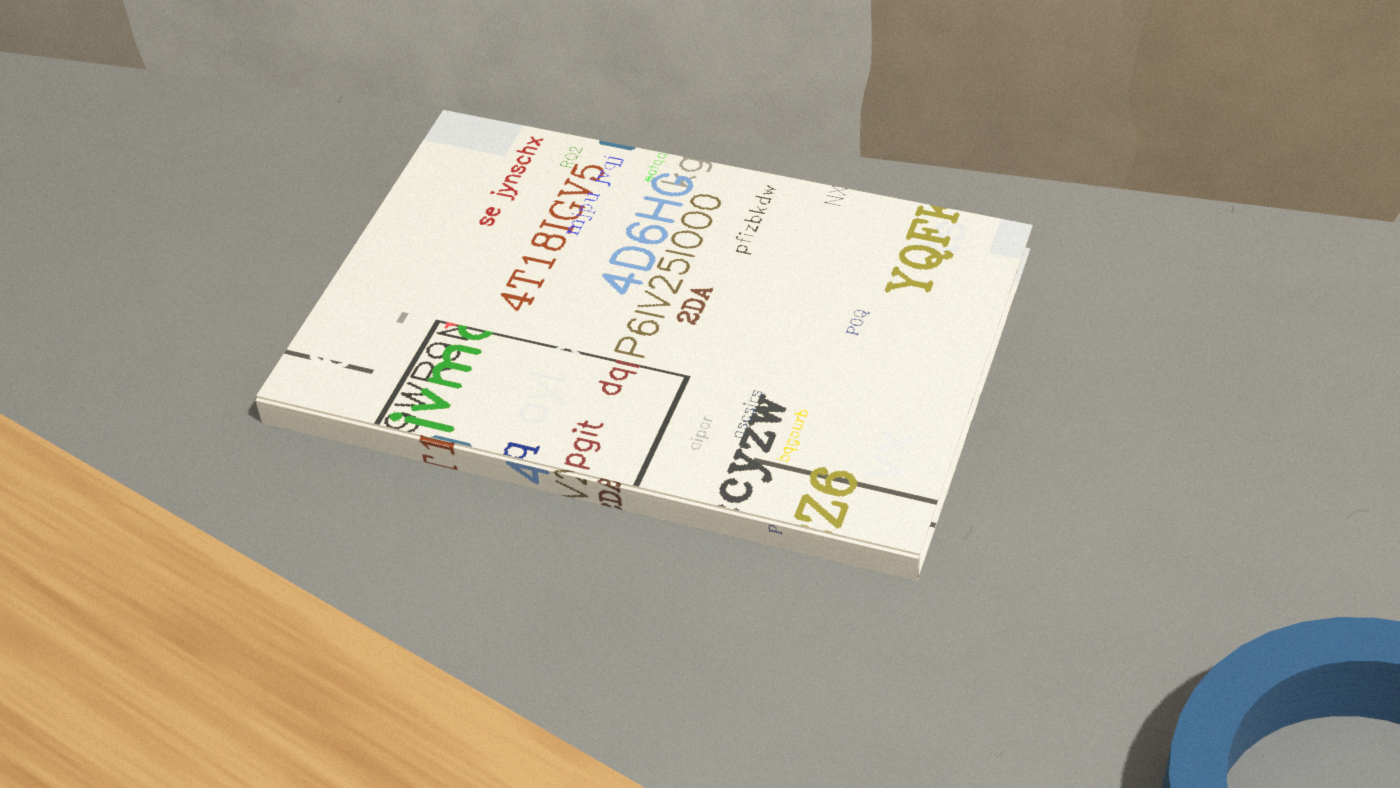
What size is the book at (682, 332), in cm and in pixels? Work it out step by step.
Physical size ~ 20.0 cm
Edges: (350, 252), (977, 403)
Size in the image = sqrt((977 - 350)**2 + (403 - 252)**2) = 645 px
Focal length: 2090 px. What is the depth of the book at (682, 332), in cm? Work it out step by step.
Distance from the camera = focal length * physical size / size in the image = 2090 * 20.0 / 645 = 64.8 cm
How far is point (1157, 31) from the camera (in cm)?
87.7
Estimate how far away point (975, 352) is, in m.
0.61
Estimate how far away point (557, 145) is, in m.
0.68
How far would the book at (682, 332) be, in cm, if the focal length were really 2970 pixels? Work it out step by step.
Distance from the camera = focal length * physical size / size in the image = 2970 * 20.0 / 645 = 92.1 cm
